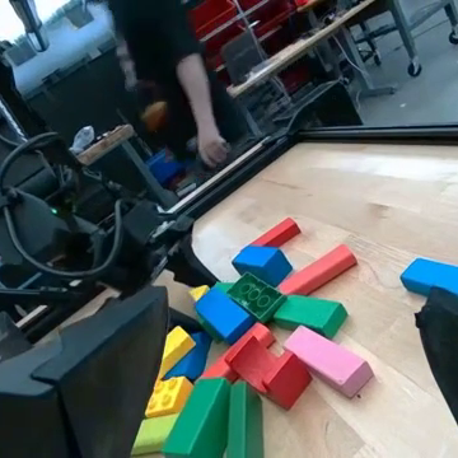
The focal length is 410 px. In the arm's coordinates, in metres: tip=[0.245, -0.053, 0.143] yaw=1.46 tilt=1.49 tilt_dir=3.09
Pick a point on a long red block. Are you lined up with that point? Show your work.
Long red block: pixel (337, 261)
Where the gripper would land if lowered straight down: below the image
Error right in the image ≈ -0.019 m
Error up in the image ≈ 0.240 m
Image right, in the arm's axes = (cos(yaw), sin(yaw)) = (cos(1.46), sin(1.46)) = (0.111, 0.994)
Image up, in the arm's axes = (-sin(yaw), cos(yaw)) = (-0.994, 0.111)
Move = error right · image right + error up · image up = -0.019 · (0.111, 0.994) + 0.240 · (-0.994, 0.111) = (-0.241, 0.008) m
Target = tip + move = (0.245, -0.053) + (-0.241, 0.008) = (0.004, -0.045) m
Distance to move = √((-0.241)² + 0.008²) = 0.241 m
Lined up (within 0.02 m)? 0.241 ≥ 0.02, so no
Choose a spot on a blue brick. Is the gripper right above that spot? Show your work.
Blue brick: pixel (222, 312)
Where the gripper would land if lowered straight down: below the image
Error right in the image ≈ -0.131 m
Error up in the image ≈ 0.221 m
Image right, in the arm's axes = (cos(yaw), sin(yaw)) = (cos(1.46), sin(1.46)) = (0.111, 0.994)
Image up, in the arm's axes = (-sin(yaw), cos(yaw)) = (-0.994, 0.111)
Move = error right · image right + error up · image up = -0.131 · (0.111, 0.994) + 0.221 · (-0.994, 0.111) = (-0.234, -0.106) m
Target = tip + move = (0.245, -0.053) + (-0.234, -0.106) = (0.011, -0.159) m
Distance to move = √((-0.234)² + (-0.106)²) = 0.257 m
Lined up (within 0.02 m)? 0.257 ≥ 0.02, so no
